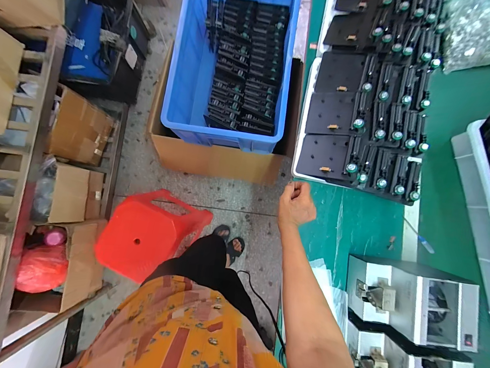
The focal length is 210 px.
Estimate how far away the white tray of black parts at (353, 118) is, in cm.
51.1
